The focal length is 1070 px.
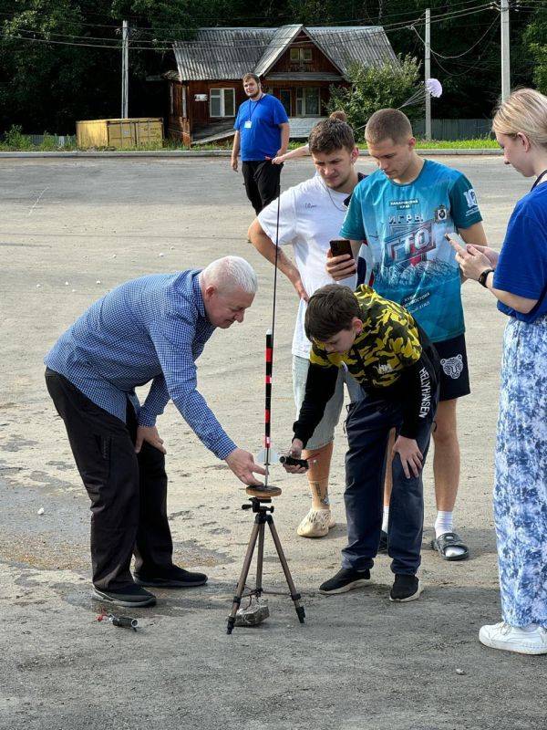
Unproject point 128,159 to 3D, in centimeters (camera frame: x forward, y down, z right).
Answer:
(3219, -621, -439)

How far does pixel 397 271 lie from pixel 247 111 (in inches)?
356

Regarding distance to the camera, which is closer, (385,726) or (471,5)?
(385,726)

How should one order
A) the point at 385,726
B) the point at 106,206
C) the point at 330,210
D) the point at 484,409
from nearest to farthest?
the point at 385,726 < the point at 330,210 < the point at 484,409 < the point at 106,206

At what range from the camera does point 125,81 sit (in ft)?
173

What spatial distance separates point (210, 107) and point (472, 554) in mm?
50892

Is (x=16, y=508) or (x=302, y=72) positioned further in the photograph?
(x=302, y=72)

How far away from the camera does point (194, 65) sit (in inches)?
2105

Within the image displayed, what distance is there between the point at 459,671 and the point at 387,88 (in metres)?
46.5

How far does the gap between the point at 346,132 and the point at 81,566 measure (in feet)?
8.21

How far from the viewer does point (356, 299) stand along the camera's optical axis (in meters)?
4.24

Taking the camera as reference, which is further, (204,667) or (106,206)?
(106,206)

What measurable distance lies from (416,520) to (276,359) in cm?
447

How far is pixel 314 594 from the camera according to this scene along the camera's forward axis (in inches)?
189

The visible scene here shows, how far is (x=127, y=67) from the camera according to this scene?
52938mm

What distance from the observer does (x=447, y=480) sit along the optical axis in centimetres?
530

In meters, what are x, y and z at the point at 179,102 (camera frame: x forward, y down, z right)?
(55.25, -13.59, -4.89)

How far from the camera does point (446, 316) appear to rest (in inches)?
197

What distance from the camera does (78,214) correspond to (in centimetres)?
1723

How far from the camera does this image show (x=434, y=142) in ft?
128

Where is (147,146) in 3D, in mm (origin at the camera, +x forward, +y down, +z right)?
(41719, -8548, -4943)

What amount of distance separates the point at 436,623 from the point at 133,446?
4.93ft

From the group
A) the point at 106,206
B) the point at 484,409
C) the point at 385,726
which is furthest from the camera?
the point at 106,206
